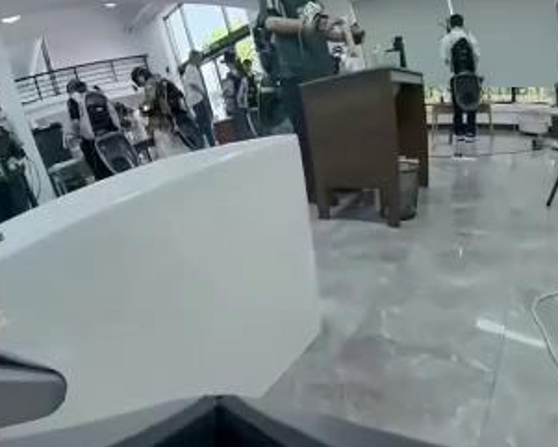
Q: Work out how far the tub at [121, 277] is from the surface at [395, 164]. In meters, please. Leave out the unit.
A: 1.30
Q: depth from camera for the surface at [41, 351]
In meters, please. Leave out the unit.
A: 0.26
Q: What distance separates the surface at [343, 245] from the surface at [41, 351]? In meters, please. Leave out the unit.
A: 1.26
Q: From the camera, how far is the surface at [269, 8]? In meters, please. Leave out the unit.
A: 1.47
Q: Tell me how far it is between the surface at [80, 349] and the surface at [332, 275]. In meters, please. Leave out the unit.
A: 0.97
